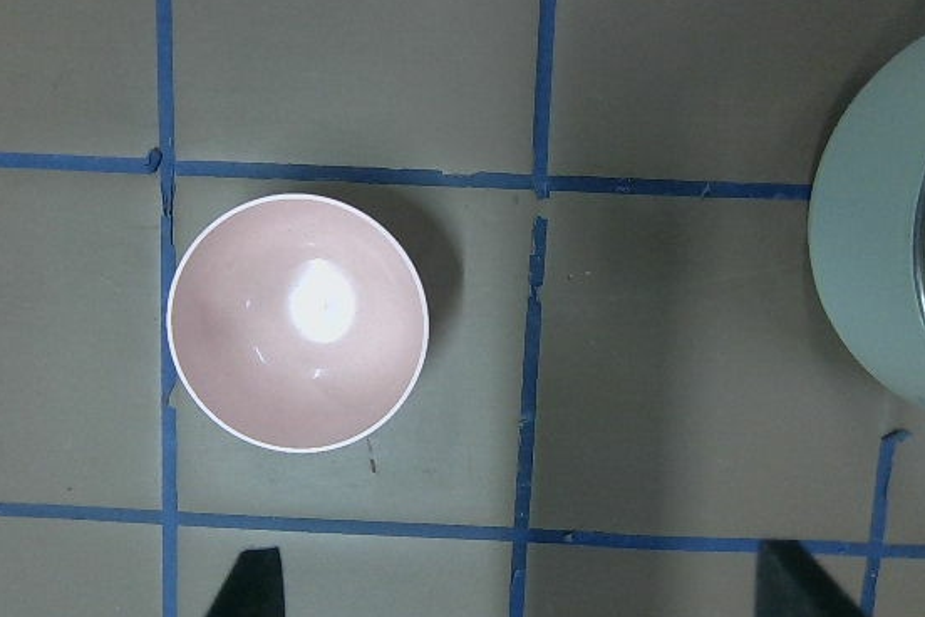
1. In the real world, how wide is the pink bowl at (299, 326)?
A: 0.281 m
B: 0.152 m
B: 0.152 m
